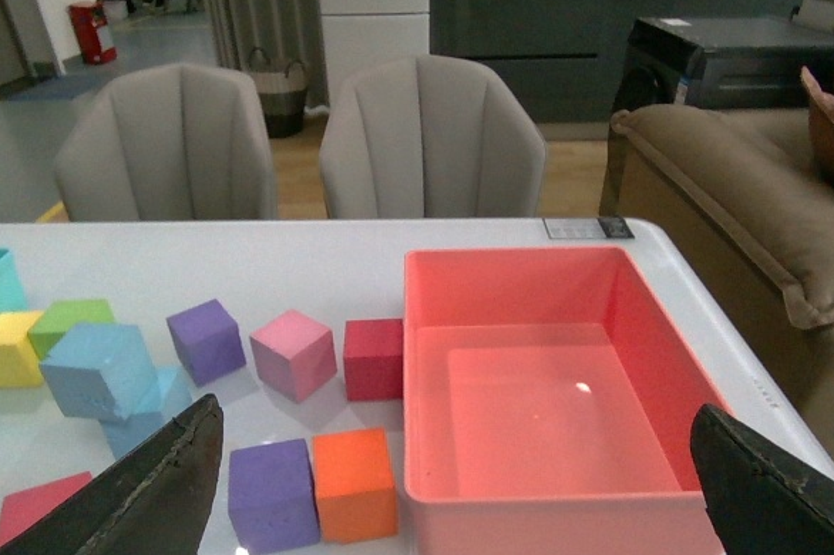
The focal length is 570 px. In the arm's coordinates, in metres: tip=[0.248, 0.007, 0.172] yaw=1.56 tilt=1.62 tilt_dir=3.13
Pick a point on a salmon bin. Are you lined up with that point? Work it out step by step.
Salmon bin: pixel (560, 534)
Where the gripper would land if it went straight down: below the image
Error right in the image ~ 0.087 m
Error up in the image ~ 0.193 m
Image right, in the arm's axes = (cos(yaw), sin(yaw)) = (cos(1.56), sin(1.56)) = (0.011, 1.000)
Image up, in the arm's axes = (-sin(yaw), cos(yaw)) = (-1.000, 0.011)
Move = error right * image right + error up * image up = 0.087 * (0.011, 1.000) + 0.193 * (-1.000, 0.011) = (-0.192, 0.089) m
Goal = tip + move = (0.248, 0.007) + (-0.192, 0.089) = (0.056, 0.096) m
Distance to move = sqrt((-0.192)**2 + 0.089**2) = 0.212 m
Lined up (within 0.02 m)? 0.212 >= 0.02, so no
